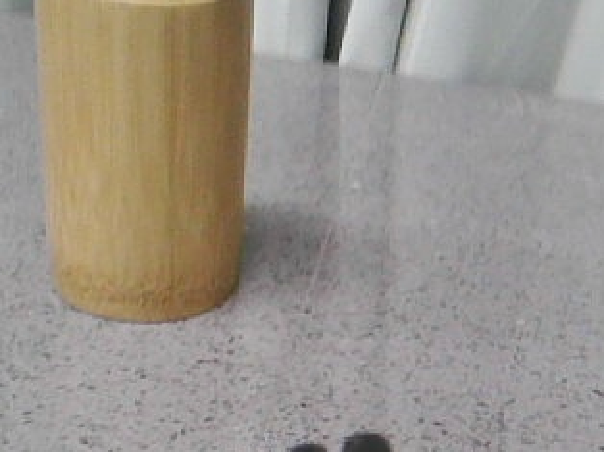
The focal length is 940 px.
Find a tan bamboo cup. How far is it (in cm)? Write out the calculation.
Position in the image: (143, 131)
Opposite edges: (43, 132), (247, 132)
Apparent size = 247 − 43 = 204 px
Physical size ≈ 7.7 cm
Distance = focal length × physical size ÷ apparent size = 940 × 7.7 ÷ 204 = 35.5 cm
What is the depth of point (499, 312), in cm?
41.3
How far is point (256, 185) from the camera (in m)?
0.50
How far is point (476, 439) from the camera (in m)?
0.34
